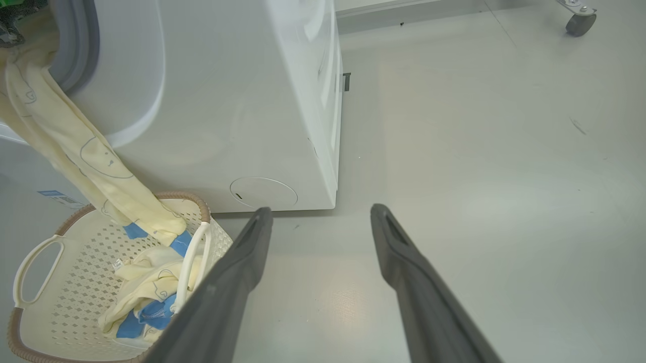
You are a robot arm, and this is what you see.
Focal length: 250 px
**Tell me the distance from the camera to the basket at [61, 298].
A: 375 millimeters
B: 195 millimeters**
A

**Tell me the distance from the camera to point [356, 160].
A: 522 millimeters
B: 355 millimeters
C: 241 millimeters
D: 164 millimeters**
A

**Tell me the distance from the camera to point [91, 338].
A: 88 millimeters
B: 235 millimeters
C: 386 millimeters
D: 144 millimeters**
C

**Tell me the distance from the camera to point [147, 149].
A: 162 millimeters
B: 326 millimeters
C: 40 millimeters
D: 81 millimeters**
B

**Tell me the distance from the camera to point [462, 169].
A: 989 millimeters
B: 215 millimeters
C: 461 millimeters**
C

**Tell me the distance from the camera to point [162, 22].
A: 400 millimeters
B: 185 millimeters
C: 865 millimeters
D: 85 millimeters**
B

